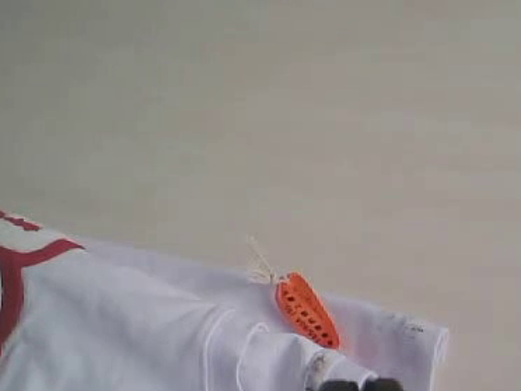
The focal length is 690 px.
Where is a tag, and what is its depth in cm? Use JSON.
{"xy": [306, 313], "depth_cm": 33.9}
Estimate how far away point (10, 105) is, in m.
0.519
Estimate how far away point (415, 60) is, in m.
0.499
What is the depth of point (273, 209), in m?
0.417
